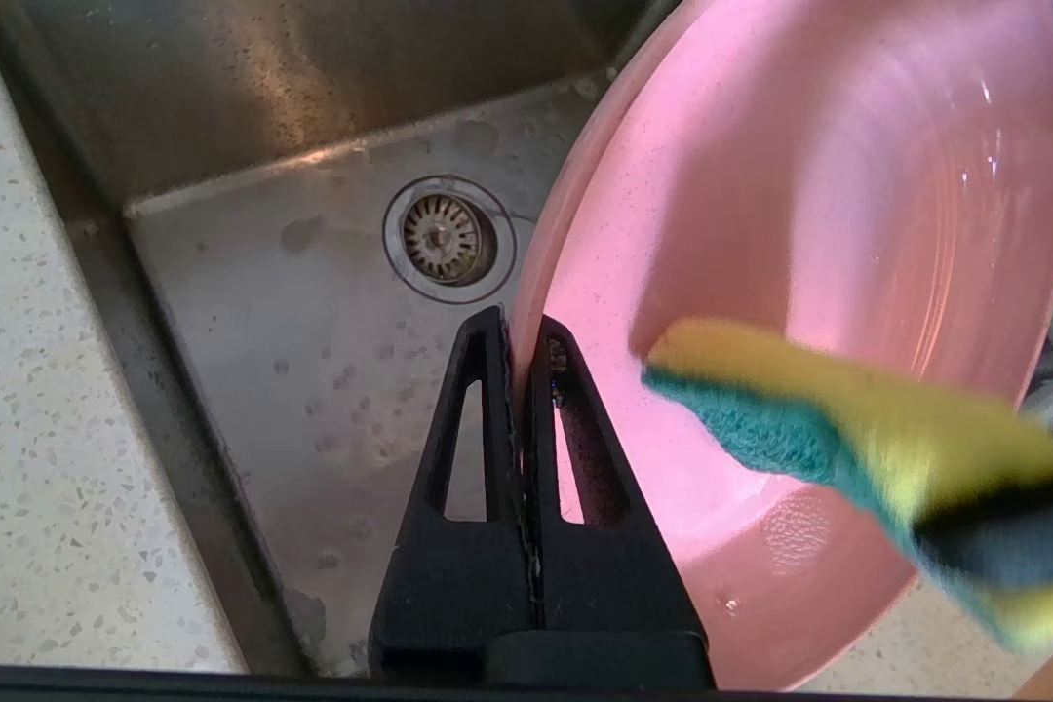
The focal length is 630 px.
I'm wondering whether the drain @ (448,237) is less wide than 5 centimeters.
No
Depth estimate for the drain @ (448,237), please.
53.8 centimeters
